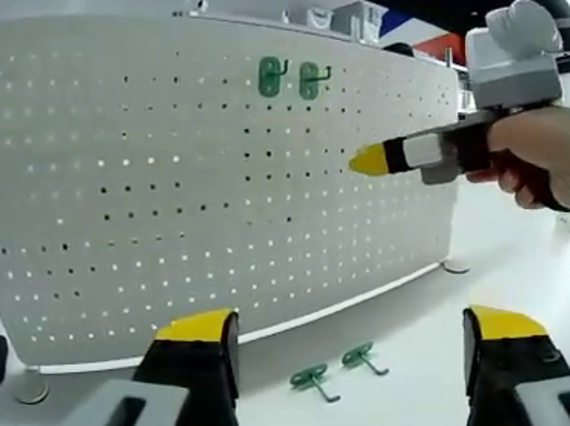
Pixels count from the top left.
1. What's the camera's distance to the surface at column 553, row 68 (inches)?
5.7in
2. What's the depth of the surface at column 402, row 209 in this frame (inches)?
19.0in
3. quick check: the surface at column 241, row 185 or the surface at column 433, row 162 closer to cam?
the surface at column 433, row 162
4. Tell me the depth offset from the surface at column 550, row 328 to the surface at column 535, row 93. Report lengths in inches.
-6.2in
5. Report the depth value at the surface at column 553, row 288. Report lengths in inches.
15.9in
